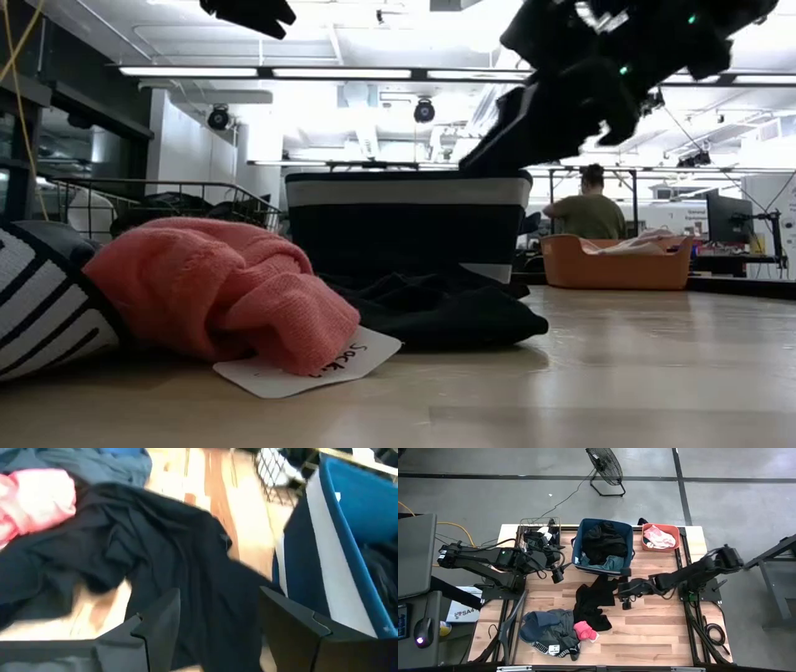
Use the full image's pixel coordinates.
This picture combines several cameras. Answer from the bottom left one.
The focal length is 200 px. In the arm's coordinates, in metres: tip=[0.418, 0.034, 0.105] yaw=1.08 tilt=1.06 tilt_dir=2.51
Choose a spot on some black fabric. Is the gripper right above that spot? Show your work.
Black fabric: at (156, 566)
Going straight down, the gripper lands at: (186, 648)
Gap right in the picture ≈ -0.040 m
Gap up in the picture ≈ 0.081 m
Picture right, in the arm's axes = (cos(yaw), sin(yaw)) = (cos(1.08), sin(1.08)) = (0.471, 0.882)
Picture up, in the arm's axes = (-sin(yaw), cos(yaw)) = (-0.882, 0.471)
Move = gap right × picture right + gap up × picture up = -0.040 × (0.471, 0.882) + 0.081 × (-0.882, 0.471) = (-0.090, 0.003) m
Target = tip + move = (0.418, 0.034) + (-0.090, 0.003) = (0.328, 0.037) m
Distance to move = √((-0.090)² + 0.003²) = 0.090 m
Lined up (within 0.02 m)? 0.090 ≥ 0.02, so no
